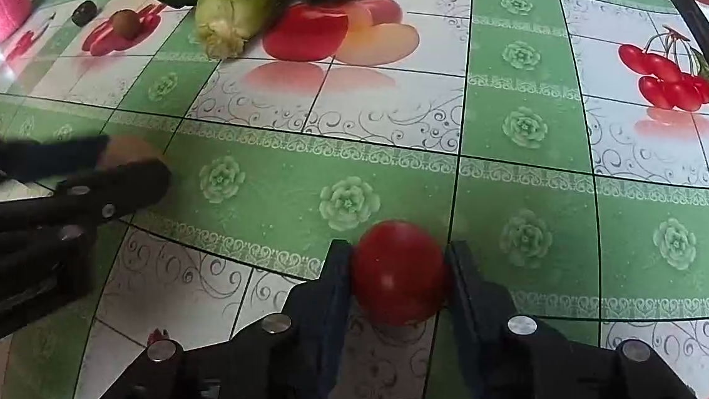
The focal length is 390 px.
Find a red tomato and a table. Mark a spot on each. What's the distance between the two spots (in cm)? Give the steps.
Red tomato: at (401, 271), depth ≈ 10.1 cm
Table: at (523, 185), depth ≈ 14.4 cm
Offset across the image ≈ 5.2 cm
Depth offset = 14.4 - 10.1 = 4.3 cm
Straight-line distance = √(offset across the image² + depth offset²) = √(5.2² + 4.3²) = 6.7 cm
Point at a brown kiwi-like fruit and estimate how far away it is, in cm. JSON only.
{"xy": [127, 24], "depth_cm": 21.4}
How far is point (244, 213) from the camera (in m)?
0.142
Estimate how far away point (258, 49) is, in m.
0.200
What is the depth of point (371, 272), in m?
0.104
